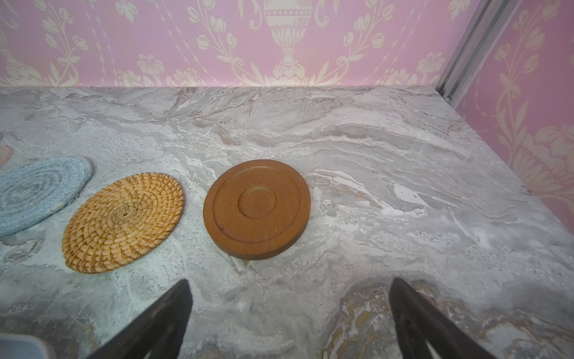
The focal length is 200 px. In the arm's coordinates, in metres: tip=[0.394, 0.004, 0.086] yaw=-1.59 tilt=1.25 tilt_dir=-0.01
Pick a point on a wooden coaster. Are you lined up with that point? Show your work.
Wooden coaster: pixel (257, 208)
Spot straight below the gripper: (288, 326)
Error right in the image ≈ -0.032 m
Error up in the image ≈ 0.093 m
Image right, in the arm's axes = (cos(yaw), sin(yaw)) = (cos(-1.59), sin(-1.59)) = (-0.019, -1.000)
Image up, in the arm's axes = (-sin(yaw), cos(yaw)) = (1.000, -0.019)
Move = error right × image right + error up × image up = -0.032 × (-0.019, -1.000) + 0.093 × (1.000, -0.019) = (0.094, 0.030) m
Goal = tip + move = (0.394, 0.004) + (0.094, 0.030) = (0.488, 0.034) m
Length of the move = √(0.094² + 0.030²) = 0.099 m
Lined up (within 0.02 m)? 0.099 ≥ 0.02, so no
